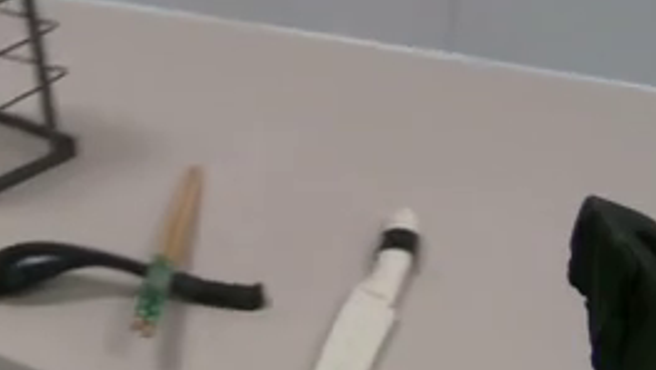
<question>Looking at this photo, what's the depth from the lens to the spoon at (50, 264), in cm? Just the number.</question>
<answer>42.8</answer>
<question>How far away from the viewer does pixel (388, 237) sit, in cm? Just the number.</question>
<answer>49.9</answer>
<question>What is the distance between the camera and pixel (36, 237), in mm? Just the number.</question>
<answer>476</answer>
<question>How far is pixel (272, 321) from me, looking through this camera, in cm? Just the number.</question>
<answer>43.1</answer>
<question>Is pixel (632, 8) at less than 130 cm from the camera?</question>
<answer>yes</answer>
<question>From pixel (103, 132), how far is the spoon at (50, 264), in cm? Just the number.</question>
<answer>21.3</answer>
